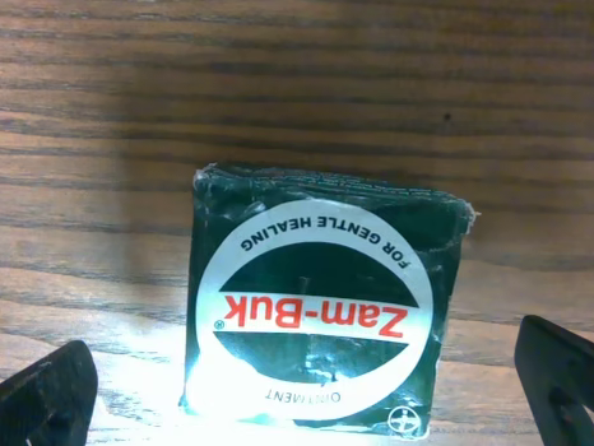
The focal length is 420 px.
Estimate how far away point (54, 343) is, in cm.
12.1
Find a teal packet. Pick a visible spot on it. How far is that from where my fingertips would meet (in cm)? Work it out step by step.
Where the fingertips would meet: at (291, 366), depth ≈ 9.5 cm
Teal packet: at (325, 249), depth ≈ 9.4 cm
Forward = object depth − fingertip depth = 9.4 − 9.5 = -0.1 cm
Right of the fingertips ≈ 0.8 cm
Down from the fingertips ≈ -2.7 cm
Straight-line distance = √(forward² + right² + down²) = √((-0.1)² + 0.8² + (-2.7)²) = 2.8 cm
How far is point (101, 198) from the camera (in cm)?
11.4
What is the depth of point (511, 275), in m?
0.12
